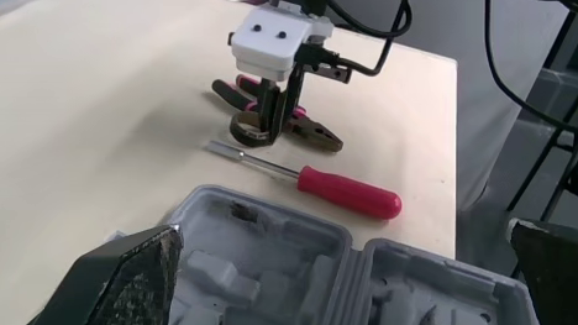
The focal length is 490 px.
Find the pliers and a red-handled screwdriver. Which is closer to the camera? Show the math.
Pliers: at (242, 97), depth ≈ 48.3 cm
Red-handled screwdriver: at (355, 195), depth ≈ 38.6 cm
Comparison: 38.6 < 48.3
Closer: red-handled screwdriver
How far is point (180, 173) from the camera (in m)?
0.381
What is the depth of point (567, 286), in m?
0.081
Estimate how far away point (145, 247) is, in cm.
8.1
